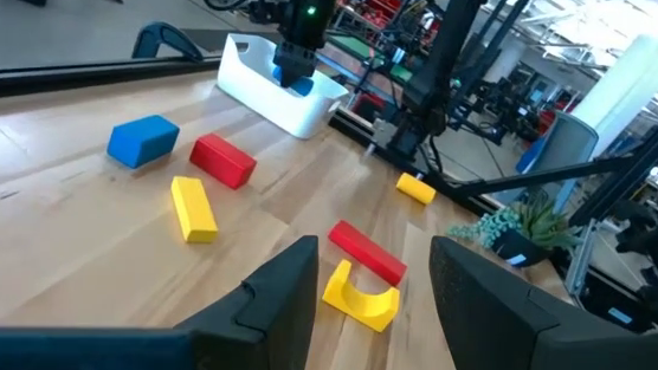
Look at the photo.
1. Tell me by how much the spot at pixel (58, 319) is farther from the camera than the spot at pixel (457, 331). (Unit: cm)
13.5
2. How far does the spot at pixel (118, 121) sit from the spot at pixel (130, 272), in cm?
21.1
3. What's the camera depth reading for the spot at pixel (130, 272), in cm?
26.9
